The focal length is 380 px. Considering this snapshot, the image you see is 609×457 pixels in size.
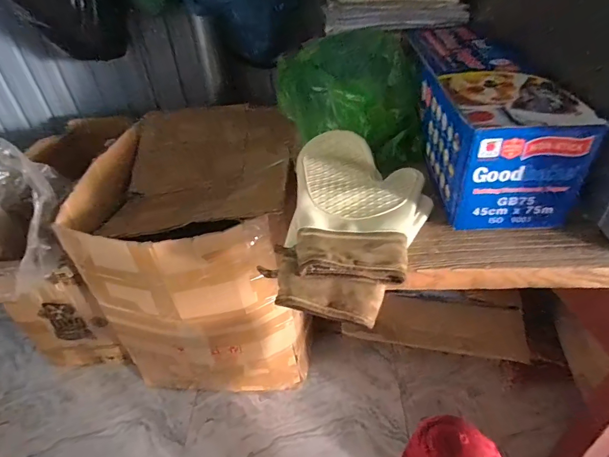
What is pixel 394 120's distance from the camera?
63.2 cm

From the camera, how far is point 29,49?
1135 millimetres

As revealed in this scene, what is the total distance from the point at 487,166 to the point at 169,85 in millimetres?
1054

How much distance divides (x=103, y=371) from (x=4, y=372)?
0.296m

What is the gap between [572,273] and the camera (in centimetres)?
46.2

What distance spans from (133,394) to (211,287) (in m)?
0.517

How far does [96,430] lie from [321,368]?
56.8 centimetres

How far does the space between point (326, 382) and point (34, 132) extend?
1274 millimetres

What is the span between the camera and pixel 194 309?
28.14 inches

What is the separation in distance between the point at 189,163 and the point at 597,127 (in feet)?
2.732

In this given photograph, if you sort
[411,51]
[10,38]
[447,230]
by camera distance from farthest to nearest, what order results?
[10,38] > [411,51] > [447,230]

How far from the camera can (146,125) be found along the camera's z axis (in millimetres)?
1013

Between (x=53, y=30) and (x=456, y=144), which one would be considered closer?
(x=456, y=144)

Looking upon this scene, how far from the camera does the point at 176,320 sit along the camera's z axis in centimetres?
74.4

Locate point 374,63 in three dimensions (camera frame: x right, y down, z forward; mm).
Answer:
(116, -275, 637)

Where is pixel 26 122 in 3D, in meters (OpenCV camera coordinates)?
(-0.941, -0.358, 1.298)

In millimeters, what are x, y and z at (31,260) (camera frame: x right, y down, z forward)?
(-531, 62, 744)

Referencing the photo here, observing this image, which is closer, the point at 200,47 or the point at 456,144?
the point at 456,144

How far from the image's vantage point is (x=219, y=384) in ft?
3.047

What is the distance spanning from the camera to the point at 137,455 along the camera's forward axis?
2.852 feet

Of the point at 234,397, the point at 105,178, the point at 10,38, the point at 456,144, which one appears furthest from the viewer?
the point at 10,38

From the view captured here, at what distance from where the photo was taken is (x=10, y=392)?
1.041m

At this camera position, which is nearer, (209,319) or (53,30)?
(209,319)
